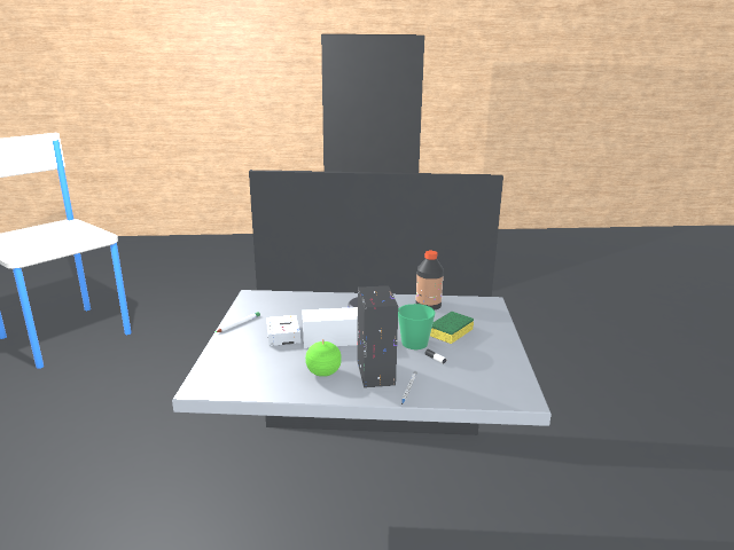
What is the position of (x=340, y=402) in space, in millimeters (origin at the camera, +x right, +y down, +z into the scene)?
(-50, 239, 1075)

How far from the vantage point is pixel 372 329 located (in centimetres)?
107.6

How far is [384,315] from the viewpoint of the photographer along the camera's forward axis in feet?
3.506

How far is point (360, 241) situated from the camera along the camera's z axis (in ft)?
5.612

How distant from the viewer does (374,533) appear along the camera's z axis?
1.557 m

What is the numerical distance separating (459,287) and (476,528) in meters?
0.681

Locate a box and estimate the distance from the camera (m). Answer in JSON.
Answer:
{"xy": [377, 336], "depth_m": 1.083}

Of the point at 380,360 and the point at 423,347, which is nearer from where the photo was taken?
the point at 380,360

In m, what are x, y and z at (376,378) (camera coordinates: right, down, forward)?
(0.019, 0.201, 1.118)

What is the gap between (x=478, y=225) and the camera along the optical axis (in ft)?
5.495

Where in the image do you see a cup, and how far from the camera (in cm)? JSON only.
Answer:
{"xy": [415, 329], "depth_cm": 123.4}

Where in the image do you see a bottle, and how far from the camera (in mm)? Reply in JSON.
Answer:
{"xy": [430, 281], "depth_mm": 1418}

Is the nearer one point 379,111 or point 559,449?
point 559,449

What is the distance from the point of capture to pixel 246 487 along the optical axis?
1.713 m

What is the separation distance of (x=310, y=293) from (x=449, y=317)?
396mm

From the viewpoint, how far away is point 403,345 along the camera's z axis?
1.279 meters

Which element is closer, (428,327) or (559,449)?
(428,327)

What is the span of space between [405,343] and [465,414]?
0.250 meters

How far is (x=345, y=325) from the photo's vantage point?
1.256 metres

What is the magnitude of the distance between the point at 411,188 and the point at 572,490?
1.015m
